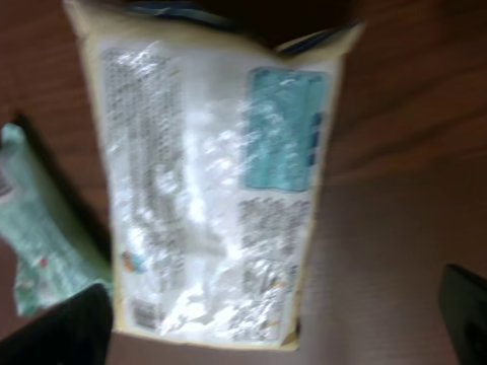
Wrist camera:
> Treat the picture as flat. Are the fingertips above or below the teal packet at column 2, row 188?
below
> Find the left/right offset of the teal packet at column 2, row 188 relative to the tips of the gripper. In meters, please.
left 0.159
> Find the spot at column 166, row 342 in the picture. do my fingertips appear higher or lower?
higher
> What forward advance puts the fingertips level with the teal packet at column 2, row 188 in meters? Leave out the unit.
0.105
